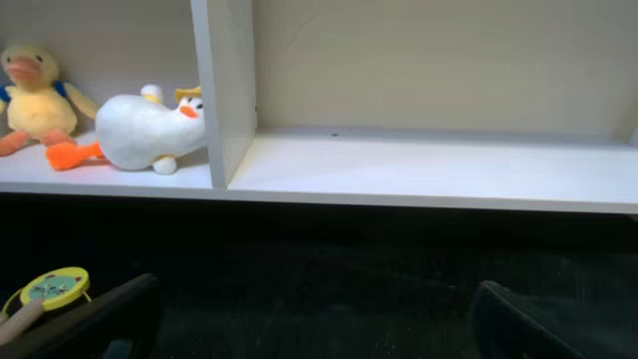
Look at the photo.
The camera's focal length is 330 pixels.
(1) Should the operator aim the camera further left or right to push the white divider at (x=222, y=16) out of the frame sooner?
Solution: right
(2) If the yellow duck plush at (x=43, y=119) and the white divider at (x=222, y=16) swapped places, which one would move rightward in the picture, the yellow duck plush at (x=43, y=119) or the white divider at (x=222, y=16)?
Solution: the yellow duck plush
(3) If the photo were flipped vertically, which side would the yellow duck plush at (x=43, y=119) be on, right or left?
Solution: left
